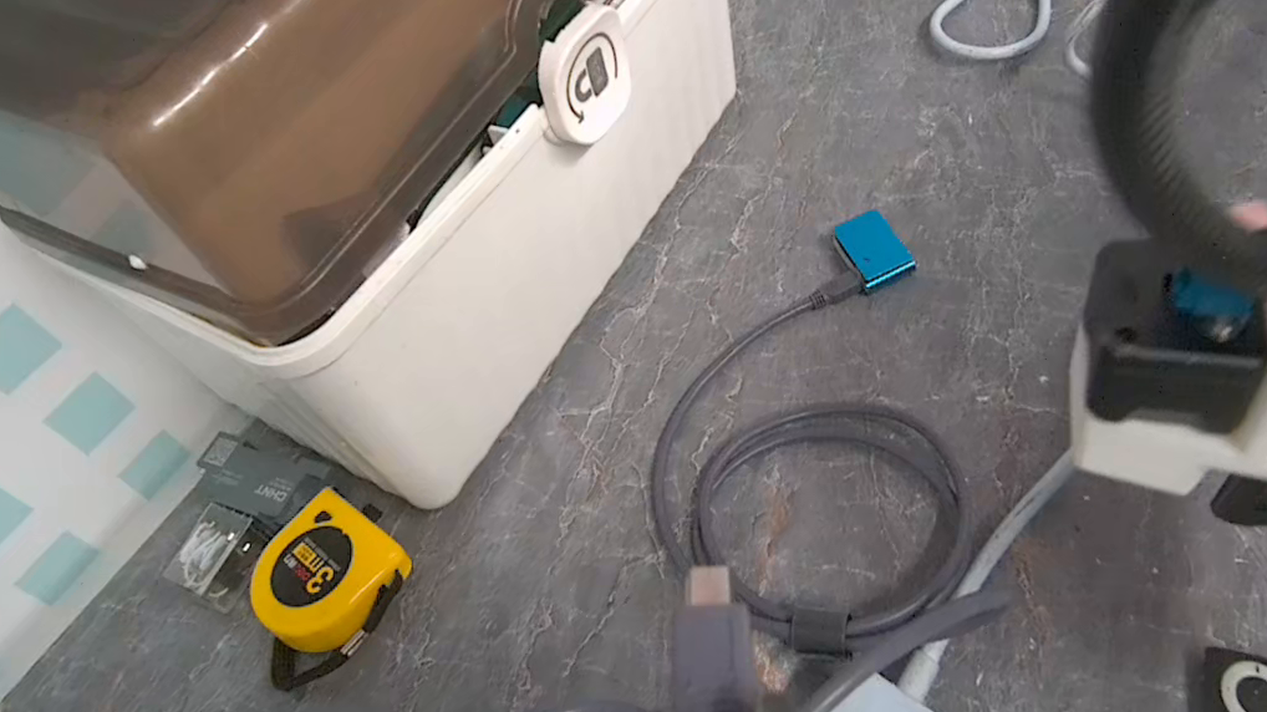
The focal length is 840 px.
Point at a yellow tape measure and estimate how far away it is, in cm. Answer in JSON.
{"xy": [335, 568], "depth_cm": 35.6}
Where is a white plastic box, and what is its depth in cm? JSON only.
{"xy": [401, 386], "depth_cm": 32.9}
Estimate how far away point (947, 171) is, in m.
0.478
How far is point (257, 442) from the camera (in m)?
0.429
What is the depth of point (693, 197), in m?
0.496
